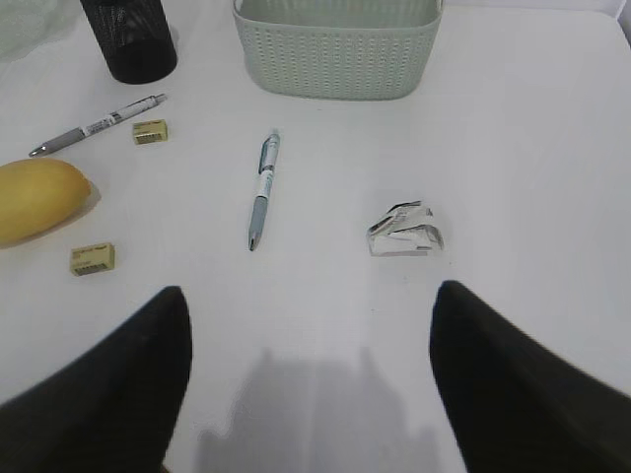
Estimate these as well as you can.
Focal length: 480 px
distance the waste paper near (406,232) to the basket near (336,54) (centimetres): 19.0
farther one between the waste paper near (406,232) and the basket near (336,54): basket
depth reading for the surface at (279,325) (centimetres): 35.9
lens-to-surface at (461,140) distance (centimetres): 47.5
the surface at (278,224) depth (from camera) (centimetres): 41.6
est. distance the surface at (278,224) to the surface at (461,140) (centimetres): 20.1
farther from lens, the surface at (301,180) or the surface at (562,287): surface at (301,180)
